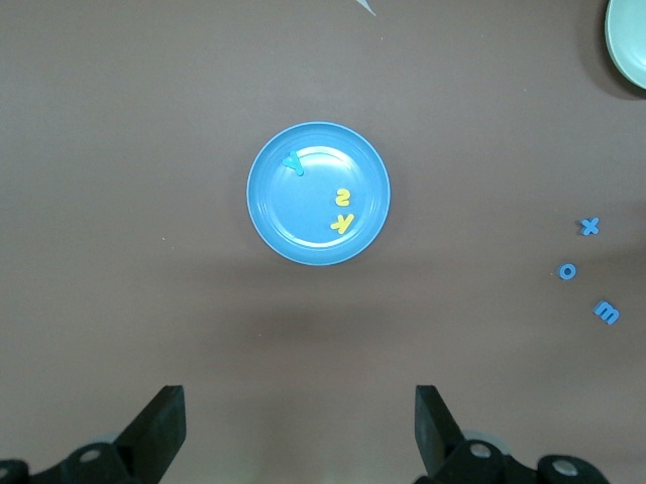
Please estimate the fingertips' distance from the blue plate @ (317, 186).
Answer:
42 cm
